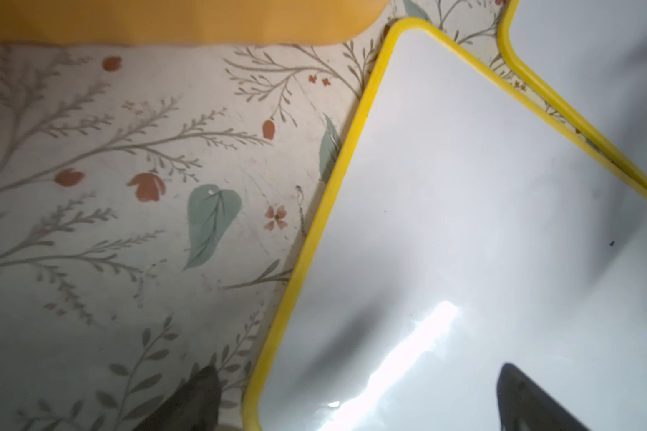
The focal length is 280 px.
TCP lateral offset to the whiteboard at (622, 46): Right: 212mm
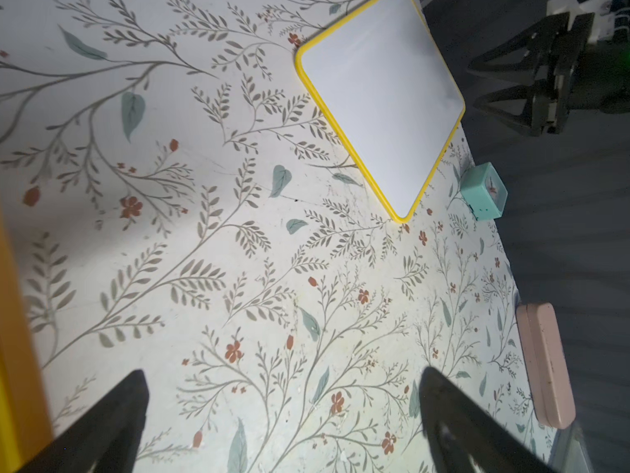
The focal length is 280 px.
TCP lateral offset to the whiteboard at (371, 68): Right: 110mm
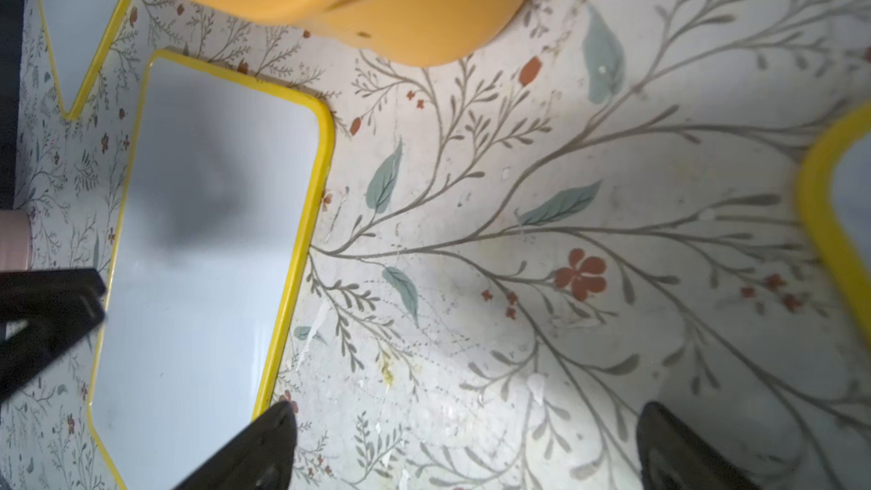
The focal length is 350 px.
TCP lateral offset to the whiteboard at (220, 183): Left: 157mm
